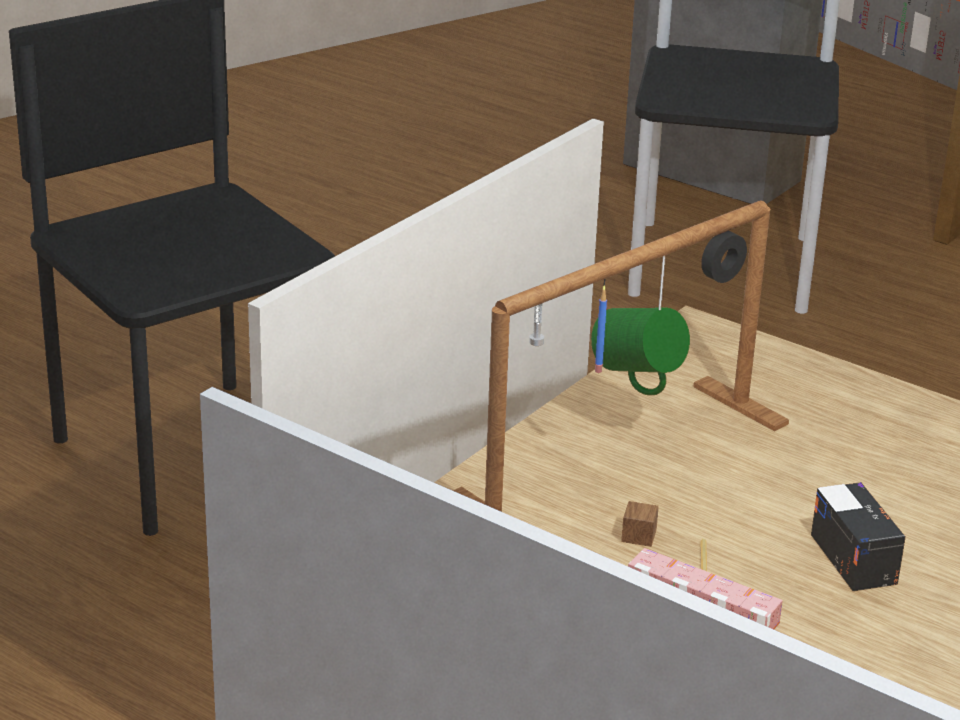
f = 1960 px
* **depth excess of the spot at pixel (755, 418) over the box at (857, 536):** 0.38 meters
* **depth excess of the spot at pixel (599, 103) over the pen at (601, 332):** 2.91 meters
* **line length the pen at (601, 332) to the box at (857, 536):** 0.42 meters
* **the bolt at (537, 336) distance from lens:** 2.49 meters
